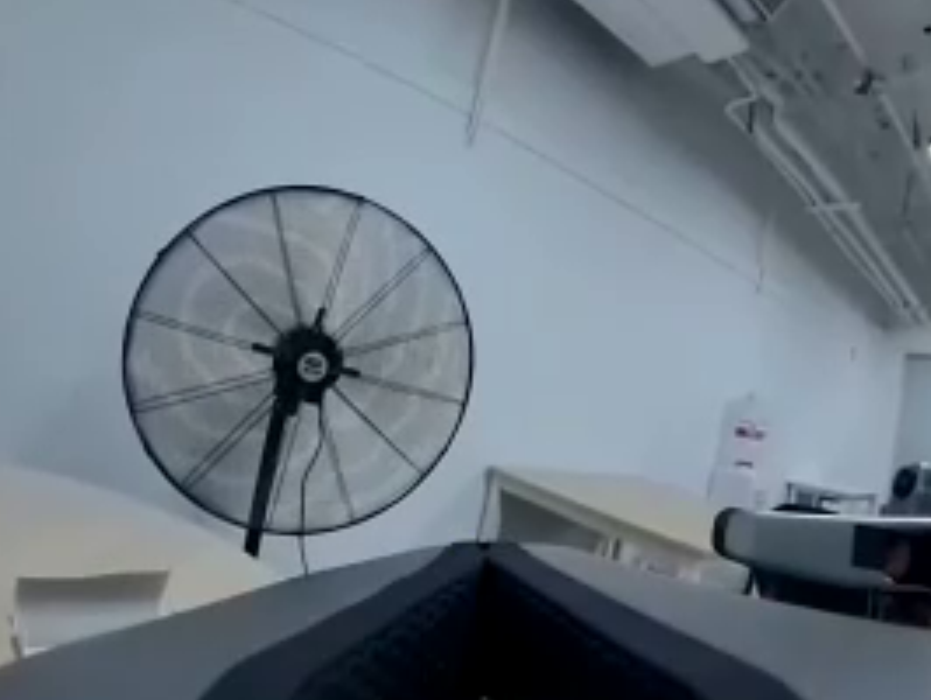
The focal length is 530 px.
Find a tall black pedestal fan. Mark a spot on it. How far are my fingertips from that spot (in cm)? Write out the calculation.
Where the fingertips would meet: at (512, 518), depth ≈ 11.0 cm
Tall black pedestal fan: at (302, 355), depth ≈ 116.8 cm
Forward = object depth − fingertip depth = 116.8 − 11.0 = 105.8 cm
Right of the fingertips ≈ -40.5 cm
Down from the fingertips ≈ 12.7 cm
Distance = √(forward² + right² + down²) = √(105.8² + (-40.5)² + 12.7²) = 114.0 cm
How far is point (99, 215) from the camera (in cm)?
140.6
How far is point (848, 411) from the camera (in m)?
4.724
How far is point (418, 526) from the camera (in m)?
2.013
